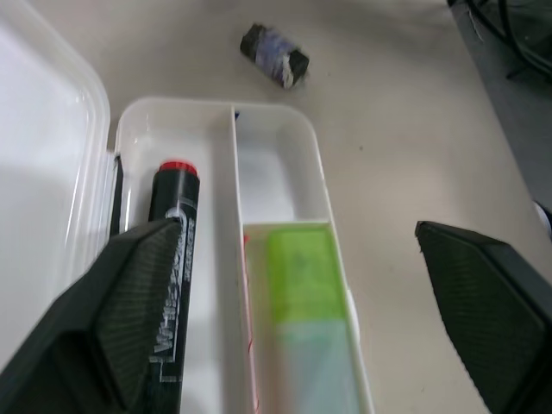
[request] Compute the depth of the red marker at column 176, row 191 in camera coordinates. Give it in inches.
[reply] 5.3
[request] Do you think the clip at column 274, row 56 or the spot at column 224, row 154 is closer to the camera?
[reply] spot at column 224, row 154
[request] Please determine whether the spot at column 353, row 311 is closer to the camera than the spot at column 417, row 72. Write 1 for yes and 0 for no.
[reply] 1
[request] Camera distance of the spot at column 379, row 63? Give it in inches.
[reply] 8.6
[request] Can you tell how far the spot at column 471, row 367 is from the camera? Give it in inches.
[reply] 2.9
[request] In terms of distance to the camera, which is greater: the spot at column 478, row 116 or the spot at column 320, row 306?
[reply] spot at column 478, row 116
